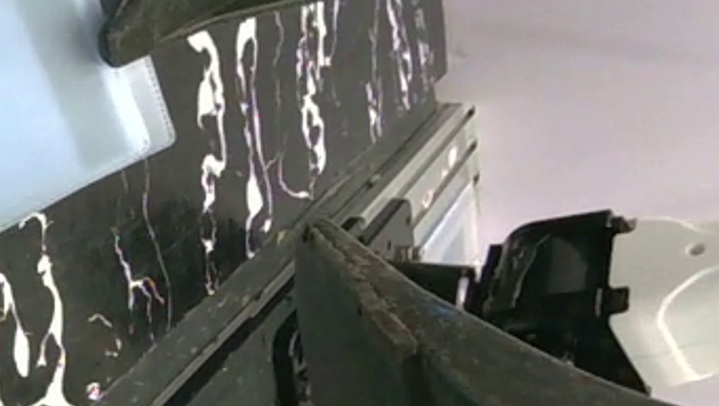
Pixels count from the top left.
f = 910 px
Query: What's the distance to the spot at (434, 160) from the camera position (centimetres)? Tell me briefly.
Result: In camera coordinates, the spot at (434, 160) has a depth of 68.4 cm.
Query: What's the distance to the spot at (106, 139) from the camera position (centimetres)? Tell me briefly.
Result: In camera coordinates, the spot at (106, 139) has a depth of 22.7 cm.
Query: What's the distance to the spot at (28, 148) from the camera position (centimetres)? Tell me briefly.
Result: In camera coordinates, the spot at (28, 148) has a depth of 21.8 cm.
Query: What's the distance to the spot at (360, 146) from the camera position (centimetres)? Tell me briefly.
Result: In camera coordinates, the spot at (360, 146) has a depth of 54.8 cm.
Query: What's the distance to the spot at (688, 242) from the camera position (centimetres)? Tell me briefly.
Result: In camera coordinates, the spot at (688, 242) has a depth of 44.6 cm.
